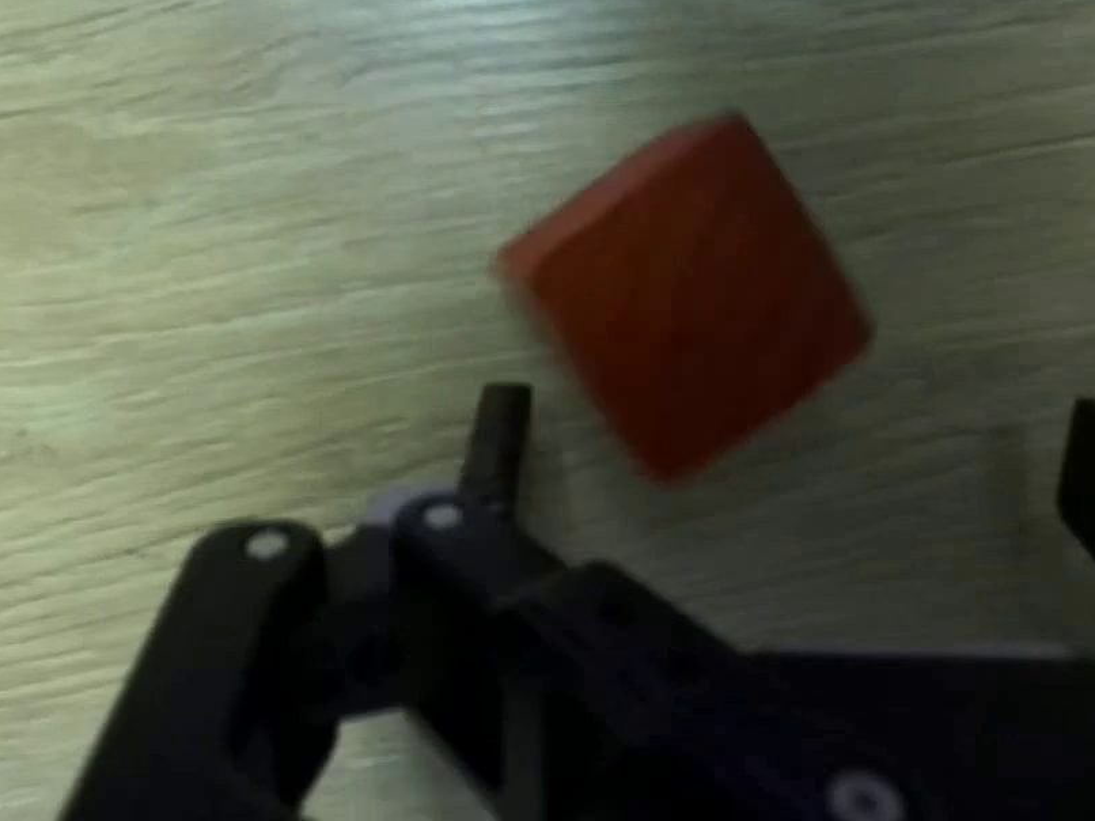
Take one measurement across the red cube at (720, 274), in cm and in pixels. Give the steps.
True size: about 4.3 cm
Edges: (577, 376), (809, 212)
Size in the image = sqrt((809 - 577)^2 + (376 - 212)^2) = 284 px
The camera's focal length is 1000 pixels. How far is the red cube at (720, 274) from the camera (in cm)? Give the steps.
Distance from the camera = focal length * true size / size in the image = 1000 * 4.3 / 284 = 15.1 cm
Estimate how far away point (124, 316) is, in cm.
17.5
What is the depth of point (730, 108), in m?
0.173
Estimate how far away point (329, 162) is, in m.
0.172
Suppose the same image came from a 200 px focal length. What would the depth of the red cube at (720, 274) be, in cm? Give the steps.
Distance from the camera = focal length * true size / size in the image = 200 * 4.3 / 284 = 3.0 cm
